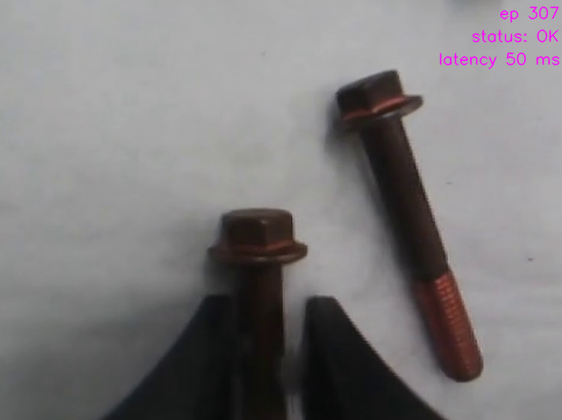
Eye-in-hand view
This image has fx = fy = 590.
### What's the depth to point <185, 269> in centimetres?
~12.3 centimeters

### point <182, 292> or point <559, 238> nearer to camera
point <182, 292>

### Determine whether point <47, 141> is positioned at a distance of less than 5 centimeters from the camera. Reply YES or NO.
NO

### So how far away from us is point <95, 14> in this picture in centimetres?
~11.7 centimeters

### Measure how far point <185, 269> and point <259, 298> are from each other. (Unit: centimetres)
~1.8 centimeters

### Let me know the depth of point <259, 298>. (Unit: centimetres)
~11.6 centimeters

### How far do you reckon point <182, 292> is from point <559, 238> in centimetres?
~9.8 centimeters

